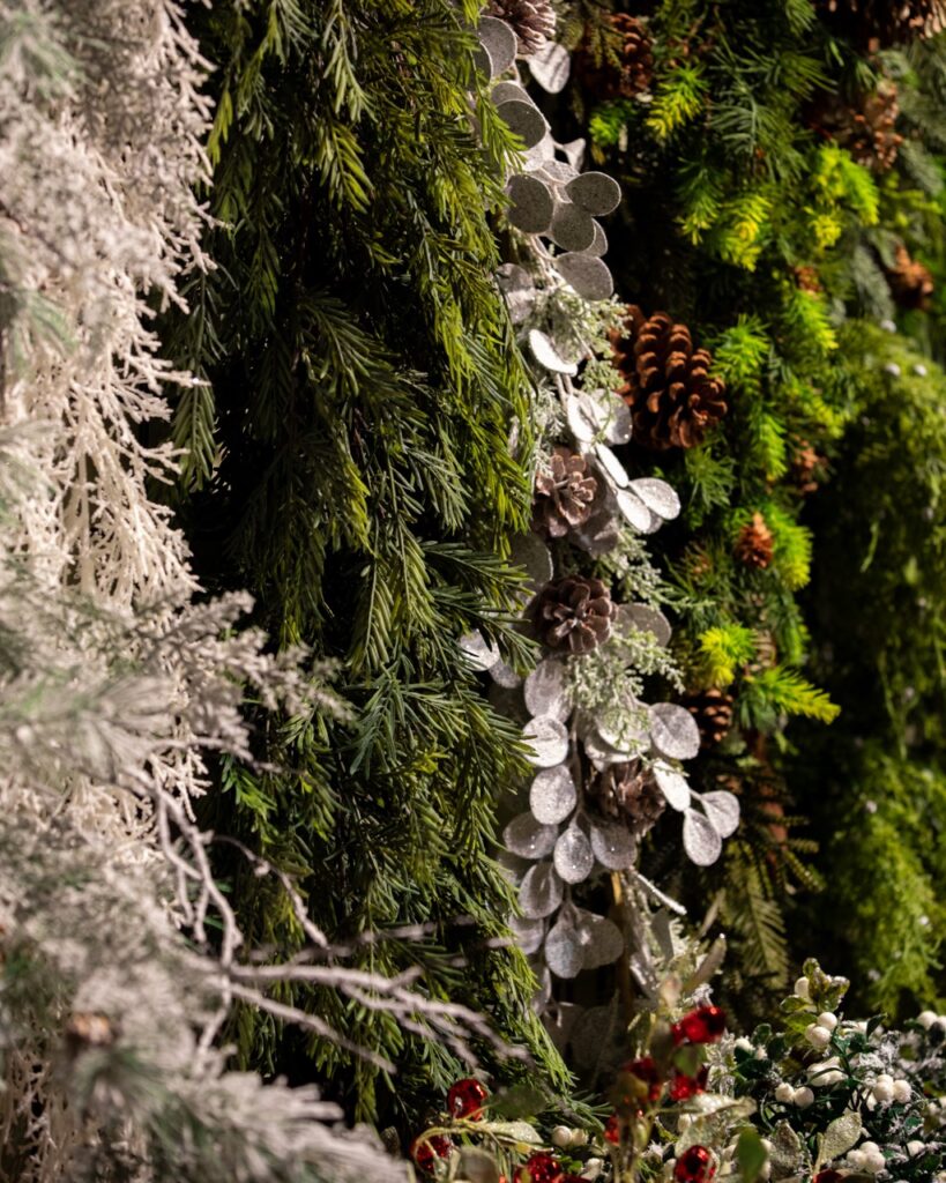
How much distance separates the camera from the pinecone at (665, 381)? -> 821 millimetres
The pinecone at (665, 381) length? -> 70 millimetres
